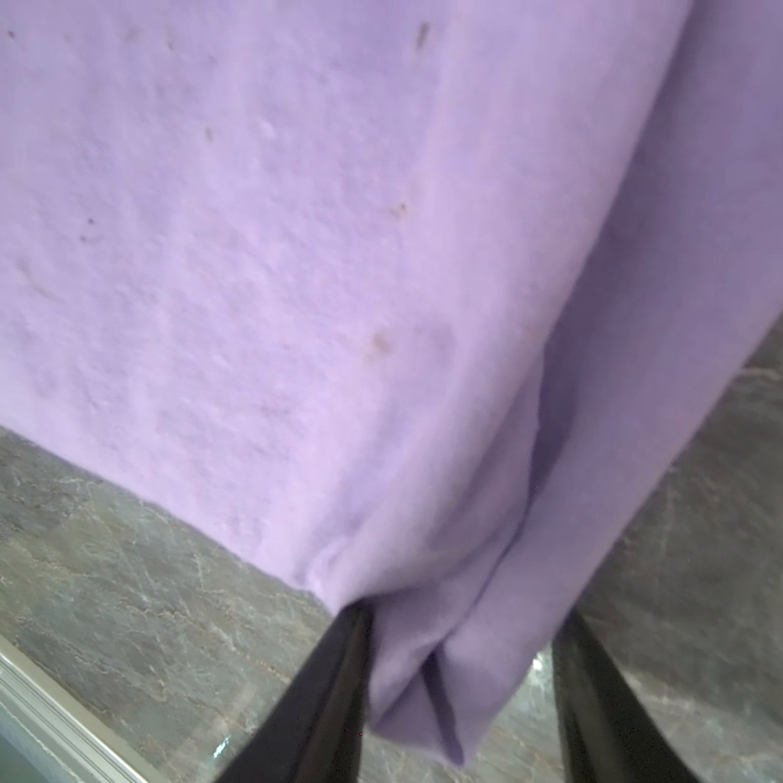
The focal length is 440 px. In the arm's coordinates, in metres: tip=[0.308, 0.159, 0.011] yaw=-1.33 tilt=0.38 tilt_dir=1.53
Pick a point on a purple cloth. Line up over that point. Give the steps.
Purple cloth: at (431, 684)
Going straight down, the gripper lands at: (459, 632)
Error right in the picture ≈ -0.004 m
Error up in the picture ≈ -0.007 m
Picture right, in the arm's axes = (cos(yaw), sin(yaw)) = (cos(-1.33), sin(-1.33)) = (0.238, -0.971)
Picture up, in the arm's axes = (-sin(yaw), cos(yaw)) = (0.971, 0.238)
Move = error right × picture right + error up × picture up = -0.004 × (0.238, -0.971) + (-0.007) × (0.971, 0.238) = (-0.008, 0.002) m
Target = tip + move = (0.308, 0.159) + (-0.008, 0.002) = (0.300, 0.161) m
Distance to move = √((-0.008)² + 0.002²) = 0.008 m
Lined up before moving (within 0.02 m)? 0.008 < 0.02, so yes
